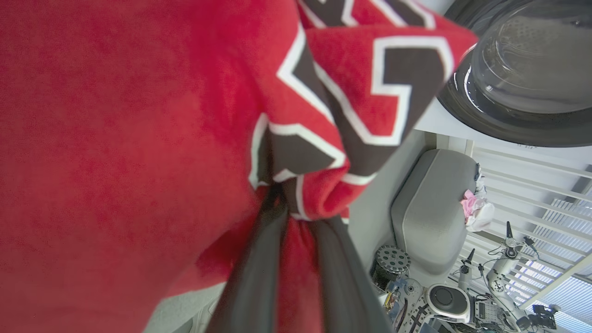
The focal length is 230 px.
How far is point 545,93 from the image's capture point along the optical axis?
472 mm

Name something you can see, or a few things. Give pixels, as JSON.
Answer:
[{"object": "garment", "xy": [138, 138]}]

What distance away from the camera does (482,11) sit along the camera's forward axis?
0.515 meters

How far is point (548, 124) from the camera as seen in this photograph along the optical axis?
0.464 meters

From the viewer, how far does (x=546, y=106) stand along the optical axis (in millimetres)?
480
